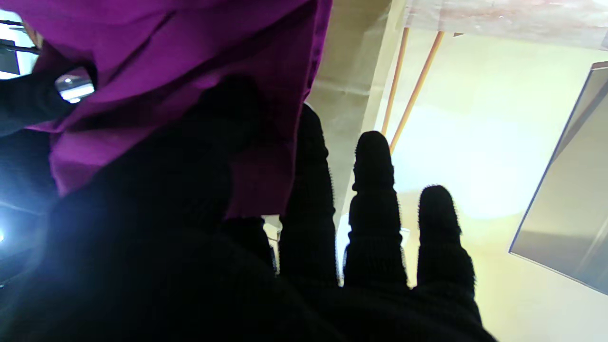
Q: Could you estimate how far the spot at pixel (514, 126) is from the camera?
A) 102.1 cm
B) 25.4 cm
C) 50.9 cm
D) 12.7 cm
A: C
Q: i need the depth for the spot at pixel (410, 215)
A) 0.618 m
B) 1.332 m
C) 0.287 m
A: A
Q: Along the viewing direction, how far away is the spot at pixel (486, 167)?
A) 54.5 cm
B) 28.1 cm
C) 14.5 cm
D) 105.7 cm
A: A
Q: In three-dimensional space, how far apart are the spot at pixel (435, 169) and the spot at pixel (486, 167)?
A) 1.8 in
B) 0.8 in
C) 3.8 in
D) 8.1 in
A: C
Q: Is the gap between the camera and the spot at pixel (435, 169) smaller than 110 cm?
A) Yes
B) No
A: A
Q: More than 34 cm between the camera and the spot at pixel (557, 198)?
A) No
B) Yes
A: B
